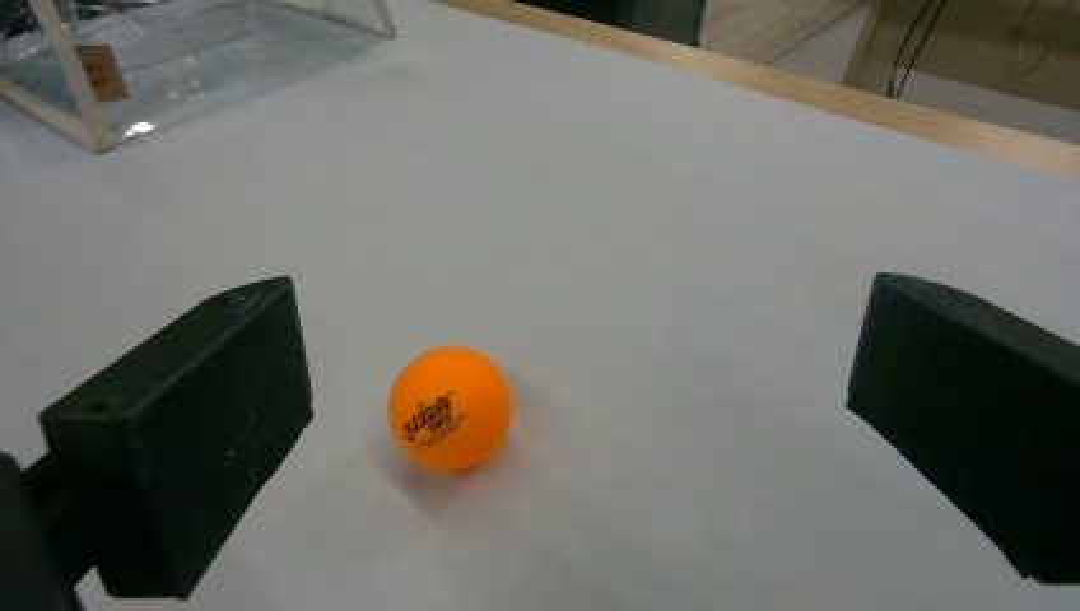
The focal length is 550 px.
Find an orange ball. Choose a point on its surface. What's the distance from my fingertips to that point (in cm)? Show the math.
Where the fingertips would meet: pixel (582, 347), depth ~ 11.2 cm
Orange ball: pixel (452, 400), depth ~ 16.4 cm
Ahead = object depth - fingertip depth = 16.4 - 11.2 = 5.2 cm
Right of the fingertips ~ -3.4 cm
Down from the fingertips ~ 2.0 cm
Straight-line distance = sqrt(ahead**2 + right**2 + down**2) = sqrt(5.2**2 + (-3.4)**2 + 2.0**2) = 6.5 cm
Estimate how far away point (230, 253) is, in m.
0.270
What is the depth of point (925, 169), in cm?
32.1
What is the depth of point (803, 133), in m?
0.350
